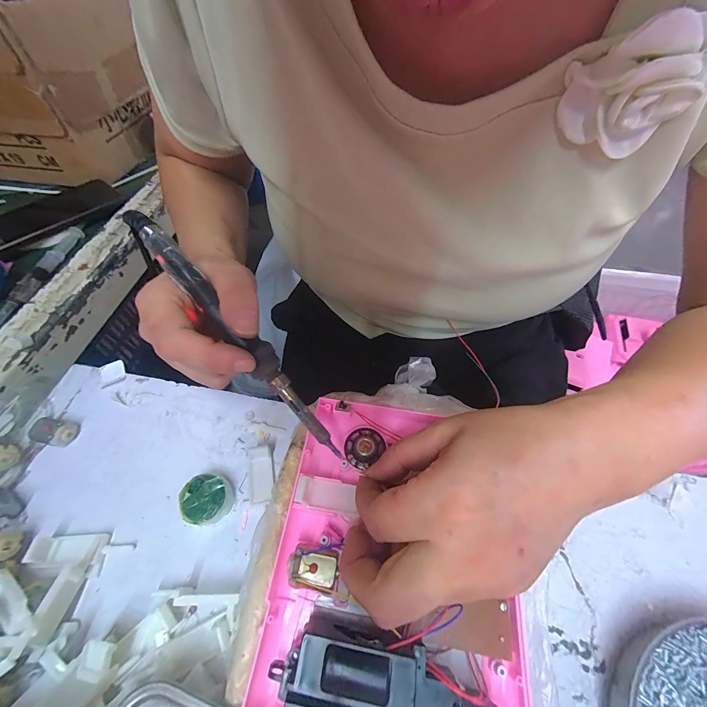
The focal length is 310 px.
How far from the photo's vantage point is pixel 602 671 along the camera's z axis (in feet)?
0.589

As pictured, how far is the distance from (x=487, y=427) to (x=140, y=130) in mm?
662

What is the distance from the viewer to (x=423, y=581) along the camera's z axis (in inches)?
5.09

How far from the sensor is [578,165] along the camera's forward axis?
16.4 cm

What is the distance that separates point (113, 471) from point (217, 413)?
3.36 inches

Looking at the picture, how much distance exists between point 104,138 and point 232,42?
0.409 m

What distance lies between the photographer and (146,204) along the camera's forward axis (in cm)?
42.1

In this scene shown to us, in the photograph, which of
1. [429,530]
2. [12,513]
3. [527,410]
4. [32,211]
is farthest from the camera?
[32,211]

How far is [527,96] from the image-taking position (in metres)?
0.151

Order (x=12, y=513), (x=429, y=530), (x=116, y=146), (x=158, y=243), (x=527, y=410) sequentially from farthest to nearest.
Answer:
(x=116, y=146)
(x=12, y=513)
(x=158, y=243)
(x=527, y=410)
(x=429, y=530)

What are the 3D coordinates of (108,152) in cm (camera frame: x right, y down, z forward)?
(-35.7, -29.4, 45.4)

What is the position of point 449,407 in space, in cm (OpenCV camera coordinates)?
(6.9, 3.9, 22.4)

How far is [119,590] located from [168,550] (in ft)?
0.107

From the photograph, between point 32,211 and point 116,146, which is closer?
point 32,211

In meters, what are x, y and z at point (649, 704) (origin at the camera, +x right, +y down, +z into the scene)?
(0.154, 0.183, 0.162)

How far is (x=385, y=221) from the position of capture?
0.650 ft

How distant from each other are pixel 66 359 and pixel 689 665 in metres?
0.528

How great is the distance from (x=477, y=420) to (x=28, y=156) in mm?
667

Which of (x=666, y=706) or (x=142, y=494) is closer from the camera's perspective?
(x=666, y=706)

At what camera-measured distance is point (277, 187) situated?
0.745 ft

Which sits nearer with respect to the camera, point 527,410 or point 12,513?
point 527,410

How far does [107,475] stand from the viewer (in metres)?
0.241

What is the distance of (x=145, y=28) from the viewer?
0.626ft
